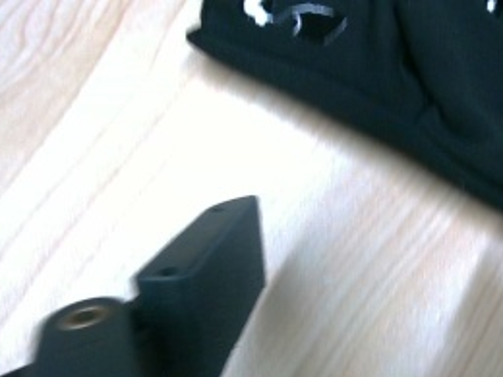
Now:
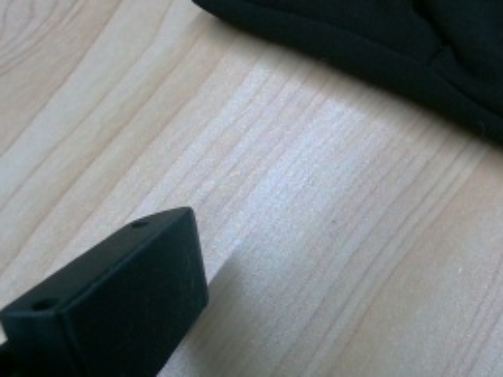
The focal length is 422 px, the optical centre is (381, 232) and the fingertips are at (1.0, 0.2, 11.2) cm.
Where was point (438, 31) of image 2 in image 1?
[424, 89]
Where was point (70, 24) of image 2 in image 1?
[64, 54]
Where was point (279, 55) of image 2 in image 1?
[274, 94]
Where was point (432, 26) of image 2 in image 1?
[419, 83]
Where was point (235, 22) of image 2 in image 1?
[231, 63]
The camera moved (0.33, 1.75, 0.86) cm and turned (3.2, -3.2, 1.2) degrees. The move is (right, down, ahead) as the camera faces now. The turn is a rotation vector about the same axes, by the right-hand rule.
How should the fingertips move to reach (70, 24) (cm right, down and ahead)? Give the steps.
In image 1: (64, 54)
Lens distortion: small
Without the rotation = (64, 54) rotated by (-3.2, 3.2, -1.2) degrees = (102, 93)
Disparity in y = 93 − 24 = 69 px
Pixels from centre = 93 − 232 = -139 px
Depth = (focal length × move down − pixels from centre × move ahead) ÷ disparity = (422 × 1.75 − (-139) × 0.86) ÷ 69 = (738.5 − (-119.54)) ÷ 69 = 858.04 ÷ 69 = 12.4 cm
Right of the camera ≈ -9.3 cm
Down from the camera ≈ -6.2 cm
Offset = (right, down, depth) − fingertips = (-9.3, -6.2, 12.4) − (1.0, 0.2, 11.2) = (-10.3, -6.4, 1.2) cm
Between the fingers? no
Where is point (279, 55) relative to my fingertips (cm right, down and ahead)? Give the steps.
In image 1: (274, 94)
Lens distortion: small
Without the rotation = (274, 94) rotated by (-3.2, 3.2, -1.2) degrees = (298, 123)
Disparity in y = 123 − 55 = 68 px
Pixels from centre = 123 − 232 = -109 px
Depth = (focal length × move down − pixels from centre × move ahead) ÷ disparity = (422 × 1.75 − (-109) × 0.86) ÷ 68 = (738.5 − (-93.74)) ÷ 68 = 832.24 ÷ 68 = 12.2 cm
Right of the camera = (x − centre x) × depth ÷ focal length = (279 − 381) × 12.2 ÷ 422 = -2.9 cm
Down from the camera = (y − centre y) × depth ÷ focal length = (55 − 232) × 12.2 ÷ 422 = -5.1 cm
Offset = (right, down, depth) − fingertips = (-2.9, -5.1, 12.2) − (1.0, 0.2, 11.2) = (-3.9, -5.3, 1.0) cm
Between the fingers? no
